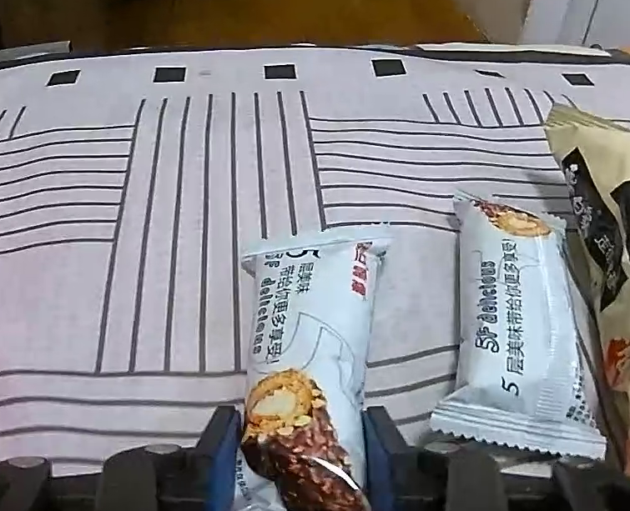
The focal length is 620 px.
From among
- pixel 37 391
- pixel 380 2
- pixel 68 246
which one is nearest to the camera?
pixel 37 391

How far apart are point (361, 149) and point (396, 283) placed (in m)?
0.07

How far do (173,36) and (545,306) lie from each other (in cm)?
119.1

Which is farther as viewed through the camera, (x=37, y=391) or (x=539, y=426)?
(x=37, y=391)

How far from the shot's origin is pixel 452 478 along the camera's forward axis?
0.10 metres

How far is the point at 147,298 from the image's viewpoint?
201 millimetres

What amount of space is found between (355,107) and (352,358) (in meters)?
0.16

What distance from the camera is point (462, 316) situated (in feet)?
0.58

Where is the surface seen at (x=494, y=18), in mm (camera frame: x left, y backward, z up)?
(-397, -1268, 523)

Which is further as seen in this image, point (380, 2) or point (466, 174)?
point (380, 2)

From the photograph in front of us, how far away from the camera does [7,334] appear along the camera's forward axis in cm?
18.7

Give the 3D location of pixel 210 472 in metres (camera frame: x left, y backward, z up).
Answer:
(0.019, -0.109, -0.040)

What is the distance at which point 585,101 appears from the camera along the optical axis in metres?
0.30

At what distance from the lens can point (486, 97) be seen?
0.977 ft

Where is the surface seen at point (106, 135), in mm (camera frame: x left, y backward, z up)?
(92, -262, 54)

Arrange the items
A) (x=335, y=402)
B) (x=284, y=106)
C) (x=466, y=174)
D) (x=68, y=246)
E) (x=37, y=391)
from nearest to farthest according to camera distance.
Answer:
(x=335, y=402) < (x=37, y=391) < (x=68, y=246) < (x=466, y=174) < (x=284, y=106)

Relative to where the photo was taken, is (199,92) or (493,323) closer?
(493,323)

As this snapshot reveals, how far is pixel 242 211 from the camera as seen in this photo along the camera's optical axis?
0.23 m

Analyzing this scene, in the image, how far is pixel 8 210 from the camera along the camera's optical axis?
8.97 inches

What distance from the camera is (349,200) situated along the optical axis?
0.24 meters

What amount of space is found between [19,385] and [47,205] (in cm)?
8.2

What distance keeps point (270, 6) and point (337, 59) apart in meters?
1.11

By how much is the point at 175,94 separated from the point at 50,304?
0.13 m
